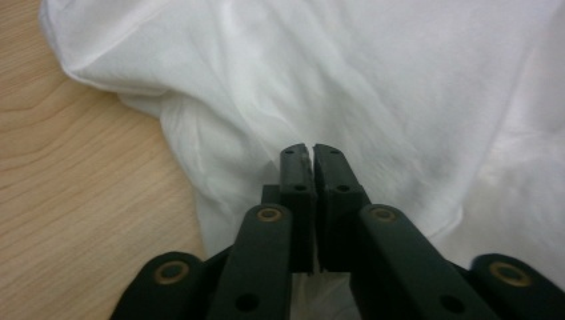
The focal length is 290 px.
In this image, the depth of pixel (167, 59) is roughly 115 mm.
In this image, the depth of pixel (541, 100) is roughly 119 mm.
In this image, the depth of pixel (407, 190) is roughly 98 mm.
